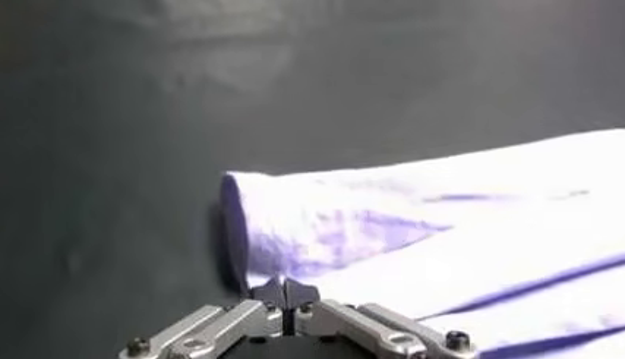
Input: Tell which is farther away: point [280, 84] or the T-shirt seen at [498, 220]. Reply in plain English.
Output: Ranking point [280, 84] and the T-shirt seen at [498, 220] by depth, the farther comes out as point [280, 84].
Input: How much distance lies between point [233, 145] and the T-shirt seen at [498, 220], point to point in millimetres? Reply in plain English.
Output: The Euclidean distance from point [233, 145] to the T-shirt seen at [498, 220] measures 159 mm.
Input: Of point [615, 141] and point [460, 30], is the latter farther from the camera?
Output: Yes
